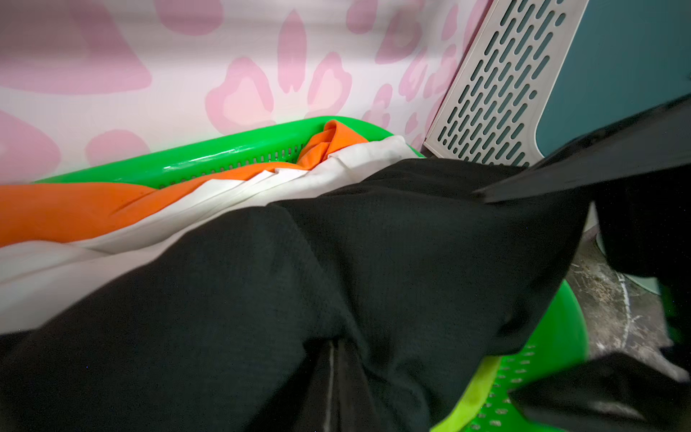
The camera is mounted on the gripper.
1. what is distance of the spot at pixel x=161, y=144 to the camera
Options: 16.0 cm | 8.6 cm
16.0 cm
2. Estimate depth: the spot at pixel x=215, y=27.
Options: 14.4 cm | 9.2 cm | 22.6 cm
14.4 cm
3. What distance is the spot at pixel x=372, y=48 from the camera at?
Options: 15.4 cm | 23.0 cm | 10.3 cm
23.0 cm
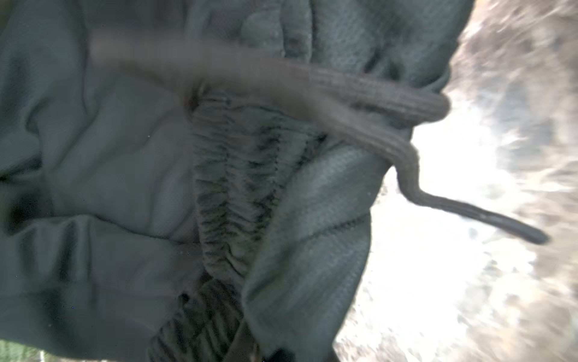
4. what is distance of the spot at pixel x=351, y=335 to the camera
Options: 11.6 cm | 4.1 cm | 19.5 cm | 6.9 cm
11.6 cm
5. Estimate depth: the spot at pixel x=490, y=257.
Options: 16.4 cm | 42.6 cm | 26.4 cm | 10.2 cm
10.2 cm
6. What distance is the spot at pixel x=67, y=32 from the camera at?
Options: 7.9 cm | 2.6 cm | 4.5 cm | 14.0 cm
14.0 cm
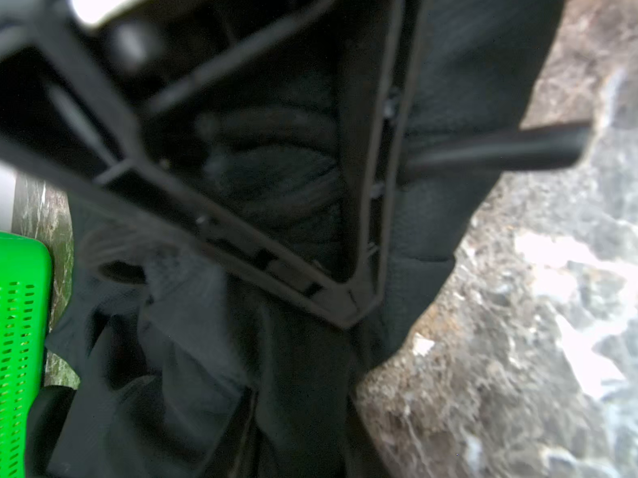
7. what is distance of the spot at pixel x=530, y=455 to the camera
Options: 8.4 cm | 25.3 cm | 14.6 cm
8.4 cm
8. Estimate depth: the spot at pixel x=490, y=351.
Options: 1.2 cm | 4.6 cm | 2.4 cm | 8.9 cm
8.9 cm
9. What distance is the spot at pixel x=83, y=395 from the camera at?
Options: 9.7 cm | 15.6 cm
15.6 cm
